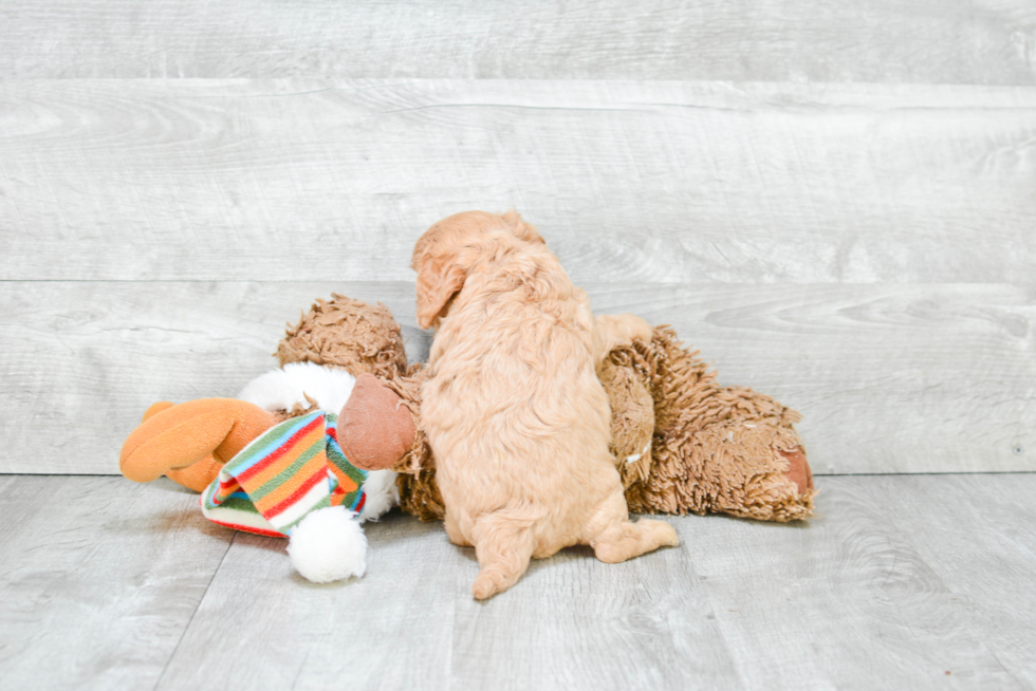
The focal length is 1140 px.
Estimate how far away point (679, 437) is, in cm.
78.8
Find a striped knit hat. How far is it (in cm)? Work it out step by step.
Position in the image: (285, 479)
Opposite edges: (203, 512), (343, 455)
Size in the image = √((343 − 203)² + (512 − 455)²) = 151 px
Actual size ≈ 9.3 cm
Distance = focal length × actual size / size in the image = 1140 × 9.3 / 151 = 70.2 cm
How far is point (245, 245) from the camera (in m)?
0.81
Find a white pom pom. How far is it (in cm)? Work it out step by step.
Position in the image: (329, 545)
Opposite edges: (289, 554), (366, 538)
Size in the image = √((366 − 289)² + (554 − 538)²) = 79 px
Actual size ≈ 4.7 cm
Distance = focal length × actual size / size in the image = 1140 × 4.7 / 79 = 67.8 cm
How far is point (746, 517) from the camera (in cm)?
77.9
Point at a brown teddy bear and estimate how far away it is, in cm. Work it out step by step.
Position in the image: (649, 422)
Opposite edges: (281, 346), (810, 472)
Size in the image = √((810 − 281)² + (472 − 346)²) = 544 px
Actual size ≈ 36.8 cm
Distance = focal length × actual size / size in the image = 1140 × 36.8 / 544 = 77.1 cm
